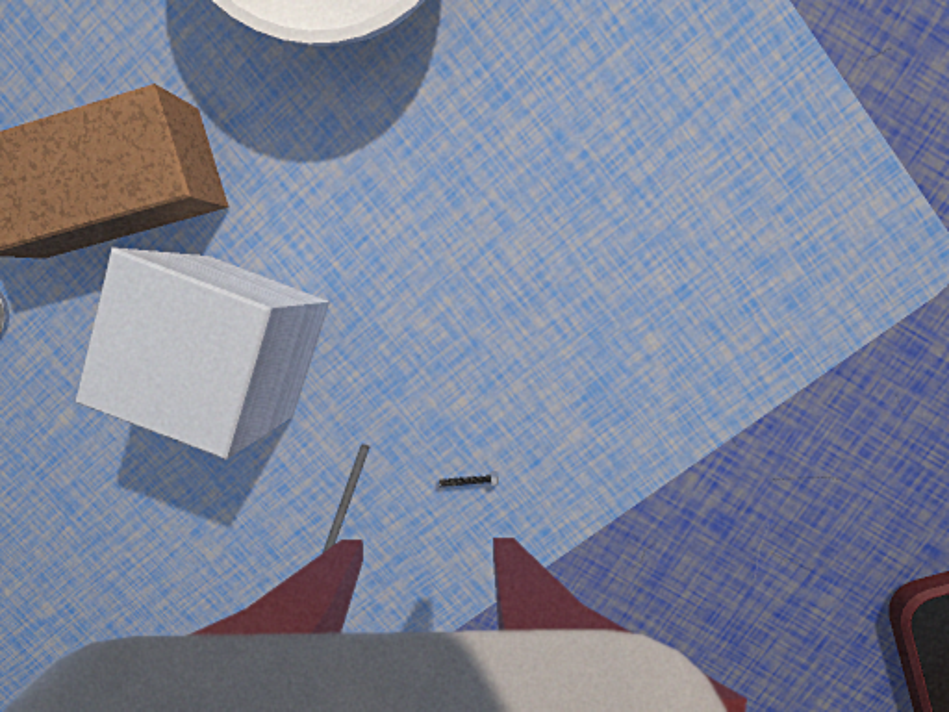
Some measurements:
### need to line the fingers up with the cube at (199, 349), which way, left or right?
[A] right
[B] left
[B] left

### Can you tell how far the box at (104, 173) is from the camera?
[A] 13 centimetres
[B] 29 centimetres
[A] 13 centimetres

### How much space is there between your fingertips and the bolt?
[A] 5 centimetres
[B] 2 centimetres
[A] 5 centimetres

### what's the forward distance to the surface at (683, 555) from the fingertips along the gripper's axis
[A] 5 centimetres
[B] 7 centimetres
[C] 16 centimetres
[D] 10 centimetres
[A] 5 centimetres

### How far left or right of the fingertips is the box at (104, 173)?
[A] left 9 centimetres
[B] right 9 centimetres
[A] left 9 centimetres

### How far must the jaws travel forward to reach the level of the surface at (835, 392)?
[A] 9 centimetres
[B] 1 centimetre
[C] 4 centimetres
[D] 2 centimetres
[C] 4 centimetres

